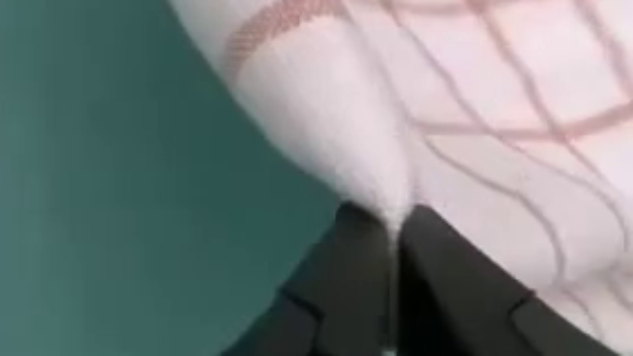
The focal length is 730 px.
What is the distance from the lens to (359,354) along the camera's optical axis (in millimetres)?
64

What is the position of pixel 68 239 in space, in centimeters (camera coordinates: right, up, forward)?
(-8.8, -2.2, 25.9)

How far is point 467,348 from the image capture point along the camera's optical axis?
6.6cm

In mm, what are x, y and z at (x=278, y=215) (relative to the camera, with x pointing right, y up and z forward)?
(-14, -13, 275)

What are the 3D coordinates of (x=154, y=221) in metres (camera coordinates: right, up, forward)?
(-0.059, -0.016, 0.267)

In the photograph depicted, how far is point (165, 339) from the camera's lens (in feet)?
0.83

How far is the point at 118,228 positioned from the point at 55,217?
23 millimetres

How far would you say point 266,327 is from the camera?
6.9 centimetres

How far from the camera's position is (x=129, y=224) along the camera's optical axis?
26.5cm

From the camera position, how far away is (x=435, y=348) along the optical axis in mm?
76

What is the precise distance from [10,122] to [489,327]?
0.24 meters

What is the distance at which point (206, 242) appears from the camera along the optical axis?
0.27m

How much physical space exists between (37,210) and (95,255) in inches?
1.05

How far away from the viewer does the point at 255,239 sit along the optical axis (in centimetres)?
27.0

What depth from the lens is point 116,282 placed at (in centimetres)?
25.7

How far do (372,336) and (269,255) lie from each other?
0.20m
